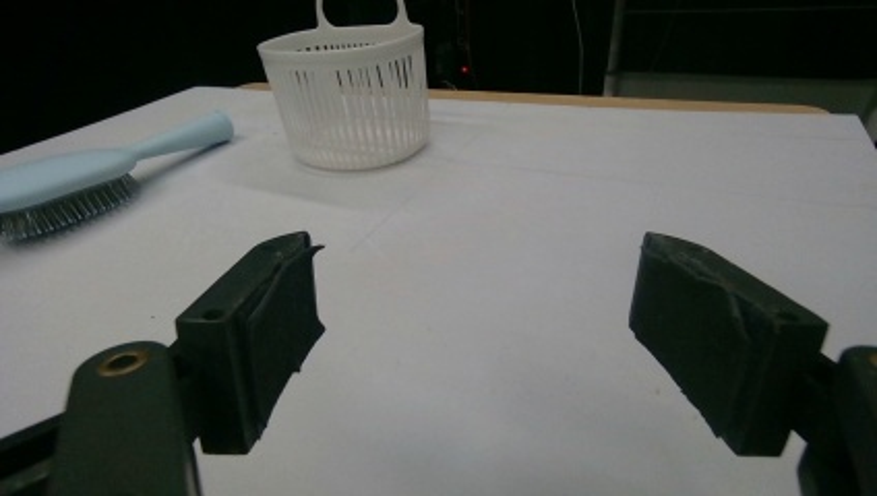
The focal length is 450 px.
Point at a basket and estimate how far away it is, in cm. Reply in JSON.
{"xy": [344, 98], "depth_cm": 32.2}
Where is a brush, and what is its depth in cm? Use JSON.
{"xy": [92, 174], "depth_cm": 32.6}
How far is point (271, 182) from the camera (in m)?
0.36
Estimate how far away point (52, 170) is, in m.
0.32
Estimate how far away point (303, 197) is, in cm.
33.4
